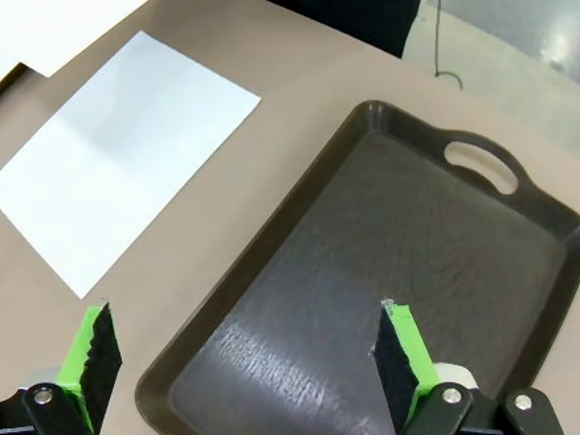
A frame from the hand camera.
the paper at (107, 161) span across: 294mm.
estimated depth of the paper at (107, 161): 533mm.
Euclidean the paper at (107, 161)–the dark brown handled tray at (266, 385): 301mm.
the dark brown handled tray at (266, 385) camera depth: 395mm.
